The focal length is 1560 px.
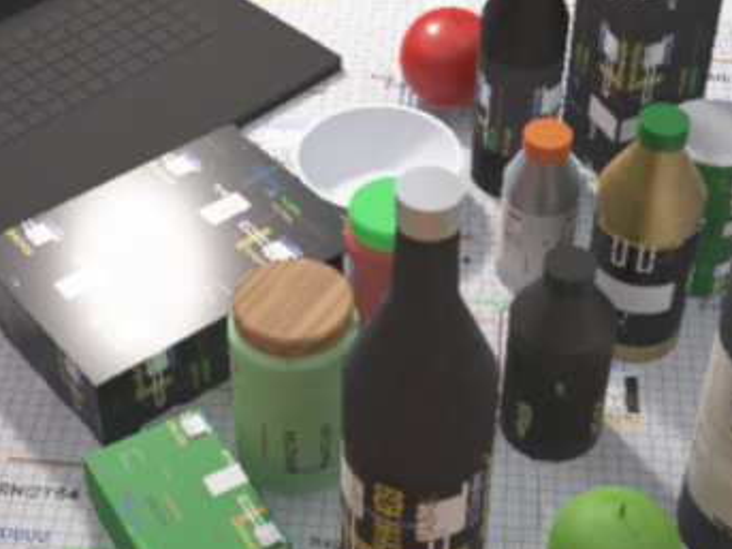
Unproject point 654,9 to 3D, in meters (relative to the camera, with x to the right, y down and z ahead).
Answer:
(0.188, -0.173, 1.028)

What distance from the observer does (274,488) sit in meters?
0.921

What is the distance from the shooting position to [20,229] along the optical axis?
3.316 feet

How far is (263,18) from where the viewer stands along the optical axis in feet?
4.161

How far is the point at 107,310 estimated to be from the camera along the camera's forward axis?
3.142ft

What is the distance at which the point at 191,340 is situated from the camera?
0.947m

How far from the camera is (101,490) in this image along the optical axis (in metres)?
0.877

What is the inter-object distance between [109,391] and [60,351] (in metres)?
0.041

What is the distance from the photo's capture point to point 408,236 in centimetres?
67.3

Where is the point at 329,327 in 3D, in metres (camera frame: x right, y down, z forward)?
(-0.020, 0.029, 0.844)

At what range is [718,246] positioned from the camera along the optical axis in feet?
3.339

